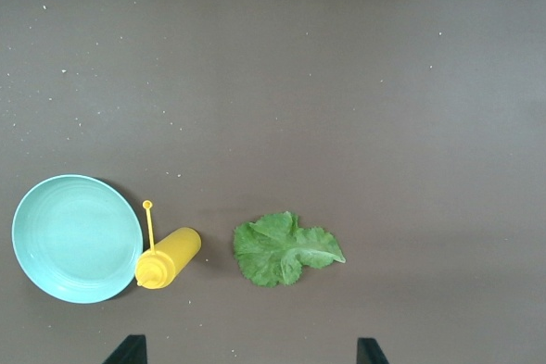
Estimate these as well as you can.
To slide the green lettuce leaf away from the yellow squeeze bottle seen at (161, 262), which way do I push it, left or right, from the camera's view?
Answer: right
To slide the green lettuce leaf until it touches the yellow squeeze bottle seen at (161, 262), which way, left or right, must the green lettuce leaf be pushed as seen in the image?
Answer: left
